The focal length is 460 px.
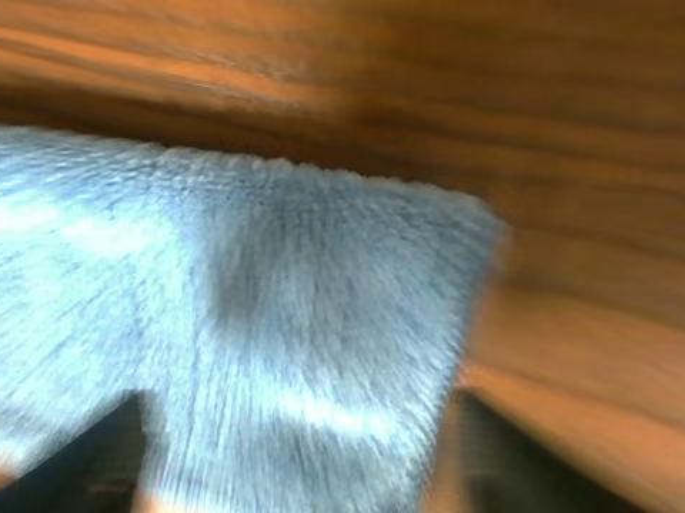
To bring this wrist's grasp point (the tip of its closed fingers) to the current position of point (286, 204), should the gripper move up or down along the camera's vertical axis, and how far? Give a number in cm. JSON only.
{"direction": "up", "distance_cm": 4.6}

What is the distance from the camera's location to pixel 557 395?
4.93 inches

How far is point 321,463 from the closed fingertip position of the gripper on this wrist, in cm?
3.5

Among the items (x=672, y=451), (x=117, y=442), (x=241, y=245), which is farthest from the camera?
(x=672, y=451)

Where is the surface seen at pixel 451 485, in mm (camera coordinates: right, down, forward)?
(32, 68, 140)

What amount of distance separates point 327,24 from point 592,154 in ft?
0.206

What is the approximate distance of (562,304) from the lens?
116 millimetres

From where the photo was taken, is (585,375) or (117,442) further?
(585,375)

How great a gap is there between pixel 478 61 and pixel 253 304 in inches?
2.86

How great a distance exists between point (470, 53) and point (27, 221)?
0.115 m

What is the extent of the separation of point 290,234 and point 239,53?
0.043 metres

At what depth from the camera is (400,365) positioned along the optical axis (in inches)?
4.29

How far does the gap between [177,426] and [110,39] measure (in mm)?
104

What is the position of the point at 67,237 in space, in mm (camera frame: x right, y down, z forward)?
(-72, -5, 114)

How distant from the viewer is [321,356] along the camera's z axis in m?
0.111

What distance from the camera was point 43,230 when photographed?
11.4 centimetres

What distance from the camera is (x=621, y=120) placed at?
10.0 cm

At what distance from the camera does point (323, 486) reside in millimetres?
126

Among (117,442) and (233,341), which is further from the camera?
(233,341)

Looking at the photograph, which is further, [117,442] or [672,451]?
[672,451]

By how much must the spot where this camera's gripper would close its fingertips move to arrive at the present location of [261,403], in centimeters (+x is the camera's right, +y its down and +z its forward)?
(-1.1, 0.4, 2.5)

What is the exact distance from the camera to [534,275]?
0.114 meters

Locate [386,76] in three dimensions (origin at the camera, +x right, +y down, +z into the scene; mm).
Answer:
(9, -39, 102)

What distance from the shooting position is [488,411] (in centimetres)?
8.9

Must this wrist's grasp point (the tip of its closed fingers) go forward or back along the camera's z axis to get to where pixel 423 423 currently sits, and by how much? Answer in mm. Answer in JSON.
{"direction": "forward", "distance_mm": 19}

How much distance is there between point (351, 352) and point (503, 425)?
0.037 meters

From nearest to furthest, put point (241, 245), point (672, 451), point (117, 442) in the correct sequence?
1. point (117, 442)
2. point (241, 245)
3. point (672, 451)
